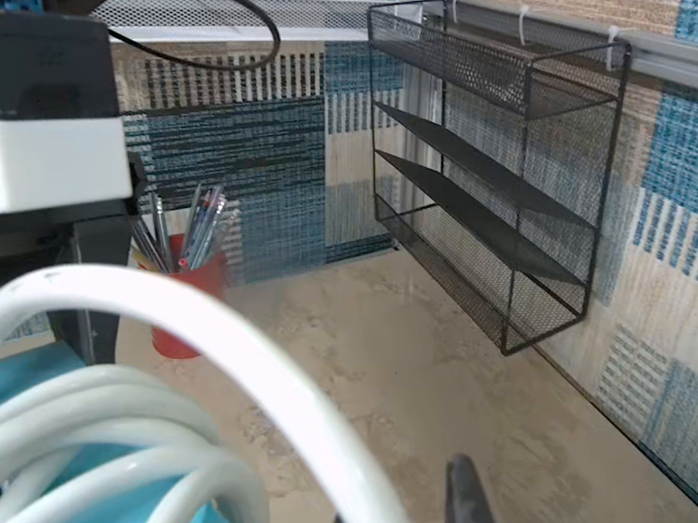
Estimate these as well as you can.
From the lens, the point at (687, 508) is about 19.5 in away.
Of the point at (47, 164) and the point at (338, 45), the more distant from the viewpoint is the point at (338, 45).
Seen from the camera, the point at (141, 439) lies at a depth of 5.9 in.
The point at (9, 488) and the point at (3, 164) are 2.9 in apart.
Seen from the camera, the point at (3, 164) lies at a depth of 5.5 in.
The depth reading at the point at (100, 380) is 6.1 in.
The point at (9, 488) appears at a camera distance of 5.7 in.
